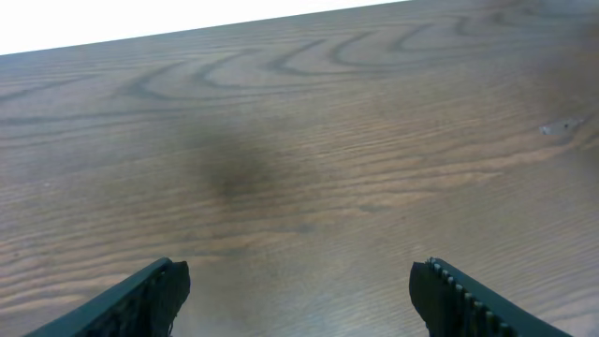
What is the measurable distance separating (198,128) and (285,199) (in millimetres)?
146

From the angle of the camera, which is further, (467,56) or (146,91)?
(467,56)

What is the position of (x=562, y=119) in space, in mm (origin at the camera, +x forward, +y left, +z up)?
(455, -395, 75)

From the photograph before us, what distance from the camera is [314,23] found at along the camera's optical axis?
1.615ft

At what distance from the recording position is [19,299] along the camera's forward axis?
0.289m

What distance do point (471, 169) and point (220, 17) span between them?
422 mm

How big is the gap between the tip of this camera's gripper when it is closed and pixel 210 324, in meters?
0.248

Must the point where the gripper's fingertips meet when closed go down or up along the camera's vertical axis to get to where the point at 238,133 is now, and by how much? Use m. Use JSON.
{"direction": "up", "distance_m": 0.079}

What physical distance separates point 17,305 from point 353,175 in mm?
367

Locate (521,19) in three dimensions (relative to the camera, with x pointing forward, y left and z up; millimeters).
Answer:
(552, -403, 274)

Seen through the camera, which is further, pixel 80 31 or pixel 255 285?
pixel 80 31

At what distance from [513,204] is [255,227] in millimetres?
324

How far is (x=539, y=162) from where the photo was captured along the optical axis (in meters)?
0.415

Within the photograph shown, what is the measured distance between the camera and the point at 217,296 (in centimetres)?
30.6

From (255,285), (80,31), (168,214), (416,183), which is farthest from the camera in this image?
(80,31)

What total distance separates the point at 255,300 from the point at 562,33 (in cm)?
68.5

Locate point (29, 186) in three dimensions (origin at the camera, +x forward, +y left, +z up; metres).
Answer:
(0.336, 0.304, -0.020)

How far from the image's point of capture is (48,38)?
1.348ft

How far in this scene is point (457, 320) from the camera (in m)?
0.081

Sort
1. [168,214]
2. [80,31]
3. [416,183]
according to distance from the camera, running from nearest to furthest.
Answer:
[168,214] < [416,183] < [80,31]

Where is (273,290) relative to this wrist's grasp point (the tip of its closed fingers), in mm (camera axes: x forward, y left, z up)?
(218, 28, -92)

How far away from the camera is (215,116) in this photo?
0.399 m

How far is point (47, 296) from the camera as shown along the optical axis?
0.957 ft

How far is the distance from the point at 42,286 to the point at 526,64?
28.38 inches

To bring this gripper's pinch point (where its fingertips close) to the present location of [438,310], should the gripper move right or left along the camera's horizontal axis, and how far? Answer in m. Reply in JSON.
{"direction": "right", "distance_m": 0.042}

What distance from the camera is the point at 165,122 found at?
0.388 m
